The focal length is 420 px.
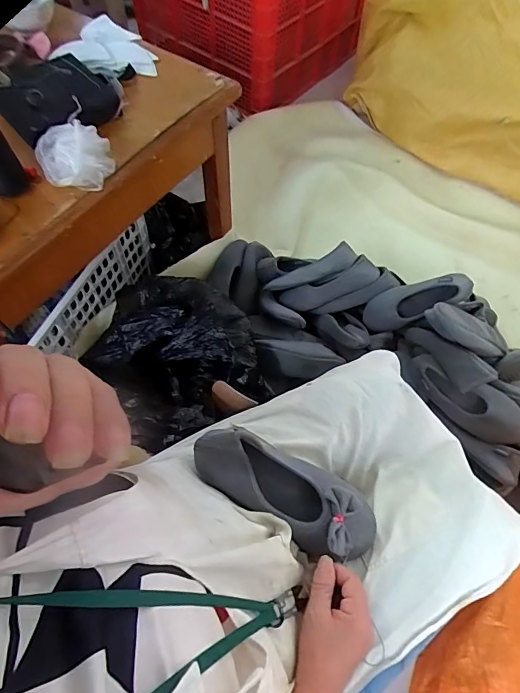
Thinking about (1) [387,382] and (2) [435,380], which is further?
(2) [435,380]

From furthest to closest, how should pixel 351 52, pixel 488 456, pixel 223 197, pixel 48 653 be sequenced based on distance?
pixel 351 52
pixel 223 197
pixel 488 456
pixel 48 653

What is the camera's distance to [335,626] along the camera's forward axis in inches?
16.78

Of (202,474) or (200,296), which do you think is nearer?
(202,474)

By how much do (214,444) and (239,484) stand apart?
0.056m

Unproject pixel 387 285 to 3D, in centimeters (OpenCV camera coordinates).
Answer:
(29.9, -14.3, 99.4)

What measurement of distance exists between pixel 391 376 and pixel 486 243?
3.331 feet

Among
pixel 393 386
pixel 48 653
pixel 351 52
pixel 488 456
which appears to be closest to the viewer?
pixel 48 653

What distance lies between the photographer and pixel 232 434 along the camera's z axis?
1.616 feet

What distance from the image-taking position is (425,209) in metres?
1.357

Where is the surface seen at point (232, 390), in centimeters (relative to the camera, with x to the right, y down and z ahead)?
(-5.7, 8.9, 85.9)

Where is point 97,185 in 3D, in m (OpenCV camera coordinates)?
(-0.231, -0.229, 0.601)

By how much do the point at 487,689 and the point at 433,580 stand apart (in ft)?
0.846

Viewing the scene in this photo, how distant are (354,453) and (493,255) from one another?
1.086 m

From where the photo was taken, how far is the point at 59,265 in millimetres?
665

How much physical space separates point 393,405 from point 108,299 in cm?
76.0

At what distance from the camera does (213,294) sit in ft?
3.015

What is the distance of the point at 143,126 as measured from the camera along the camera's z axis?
680 millimetres

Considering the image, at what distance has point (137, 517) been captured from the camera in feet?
1.017

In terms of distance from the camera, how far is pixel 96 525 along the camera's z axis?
0.900 feet

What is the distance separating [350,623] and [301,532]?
0.102m

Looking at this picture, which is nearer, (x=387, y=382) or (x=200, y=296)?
(x=387, y=382)

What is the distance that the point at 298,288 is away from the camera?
1015mm
